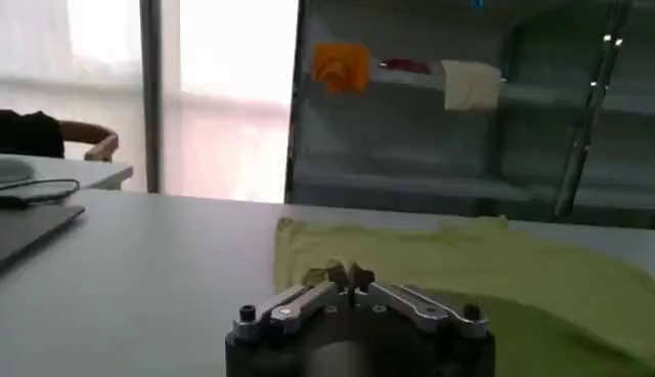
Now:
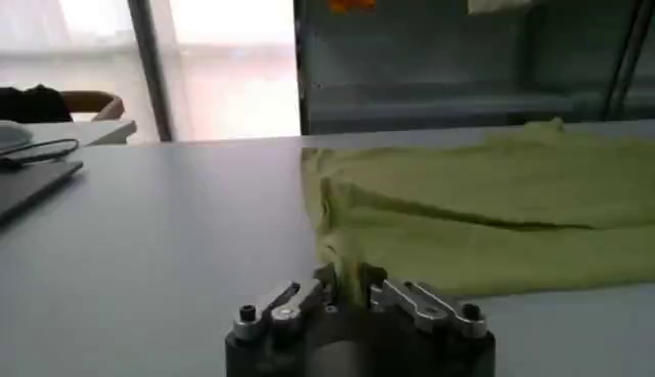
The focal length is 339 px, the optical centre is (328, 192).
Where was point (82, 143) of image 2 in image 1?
[82, 185]
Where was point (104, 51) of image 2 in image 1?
[111, 90]
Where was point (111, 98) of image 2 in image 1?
[107, 133]
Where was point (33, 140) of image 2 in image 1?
[35, 176]
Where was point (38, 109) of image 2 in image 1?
[33, 135]
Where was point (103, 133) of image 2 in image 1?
[102, 176]
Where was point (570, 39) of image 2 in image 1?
[529, 141]
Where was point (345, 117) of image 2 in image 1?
[327, 183]
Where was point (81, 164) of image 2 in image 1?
[83, 209]
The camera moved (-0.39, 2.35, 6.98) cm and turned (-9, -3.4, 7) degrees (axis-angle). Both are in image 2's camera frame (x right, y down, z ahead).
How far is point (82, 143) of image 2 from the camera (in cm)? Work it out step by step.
Match in image 1: (82, 185)
Lens distortion: small
Corrected for the turn = (82, 185) rotated by (9, 3.4, -7) degrees = (107, 161)
Parallax in x = 107 − 82 = 25 px
Pixels from centre = 107 − 328 = -221 px
Depth = (focal length × move right − pixels from centre × move ahead) / parallax = (339 × (-0.39) − (-221) × 6.98) / 25 = (-132.21 − (-1542.58)) / 25 = 1410.37 / 25 = 56.4 cm
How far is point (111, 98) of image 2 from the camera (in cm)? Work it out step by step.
Match in image 1: (107, 133)
Lens distortion: small
Corrected for the turn = (107, 133) rotated by (9, 3.4, -7) degrees = (119, 106)
Parallax in x = 119 − 111 = 8 px, too small to triangulate
Depth ≈ 140.5 cm
